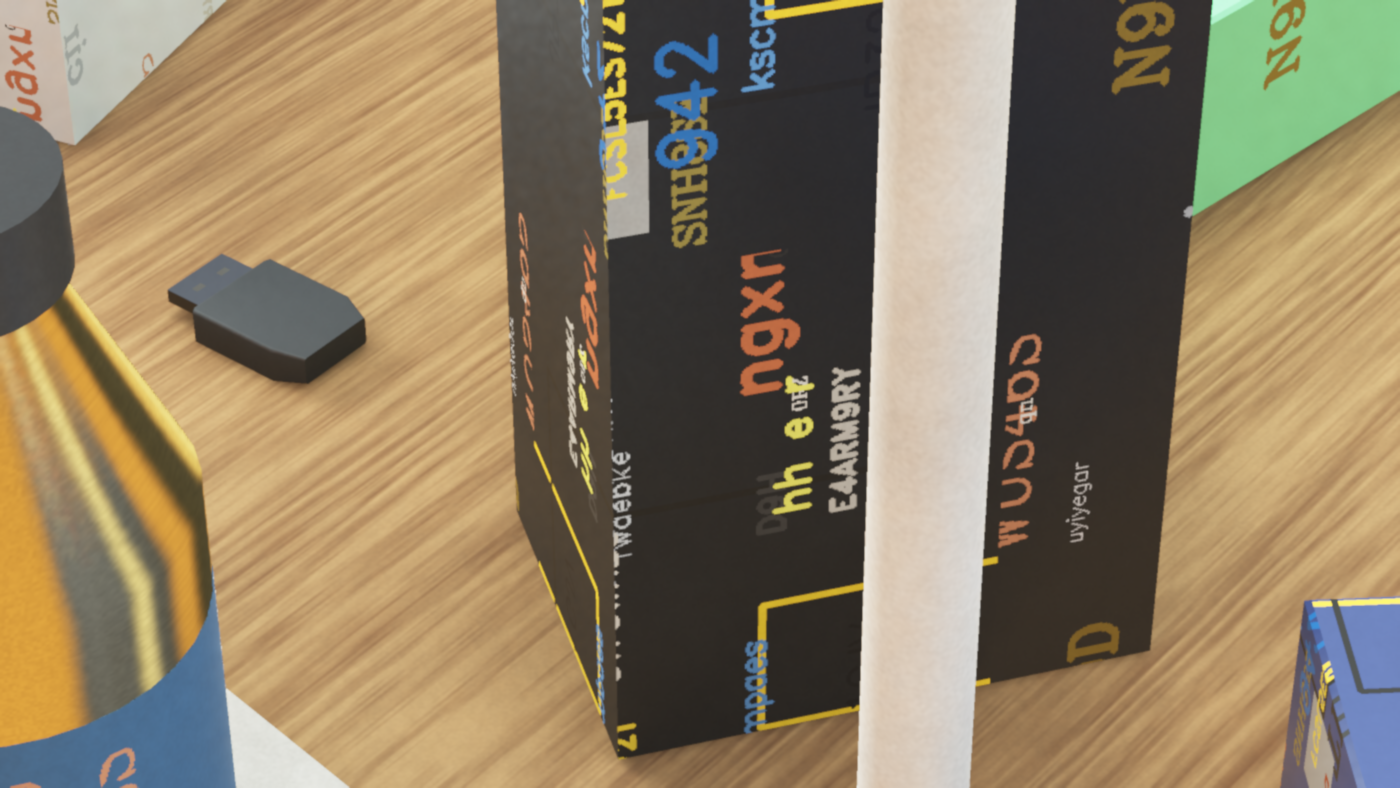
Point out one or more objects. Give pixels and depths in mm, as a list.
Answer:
- plug (270, 318): 648 mm

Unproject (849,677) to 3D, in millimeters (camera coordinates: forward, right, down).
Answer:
(573, 23, 44)

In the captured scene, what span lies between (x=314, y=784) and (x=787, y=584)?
7.7 centimetres

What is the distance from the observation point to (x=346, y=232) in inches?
26.84

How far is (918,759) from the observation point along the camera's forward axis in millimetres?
420

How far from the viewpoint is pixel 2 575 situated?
40.9 cm

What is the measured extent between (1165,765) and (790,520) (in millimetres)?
72

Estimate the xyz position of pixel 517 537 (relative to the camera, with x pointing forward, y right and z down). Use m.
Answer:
(0.612, -0.030, 0.024)

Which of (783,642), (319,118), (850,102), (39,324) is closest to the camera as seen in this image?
(39,324)

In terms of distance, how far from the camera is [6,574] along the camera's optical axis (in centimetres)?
40.9

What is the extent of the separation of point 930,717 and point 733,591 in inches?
5.54

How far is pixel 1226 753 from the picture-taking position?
0.571 m

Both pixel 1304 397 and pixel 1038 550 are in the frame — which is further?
pixel 1304 397

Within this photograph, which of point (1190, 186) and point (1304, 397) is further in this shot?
point (1304, 397)

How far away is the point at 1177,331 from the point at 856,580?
0.061m

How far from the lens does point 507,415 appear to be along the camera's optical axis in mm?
638

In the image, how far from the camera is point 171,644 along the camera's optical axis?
0.428 m

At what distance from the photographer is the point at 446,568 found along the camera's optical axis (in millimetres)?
606
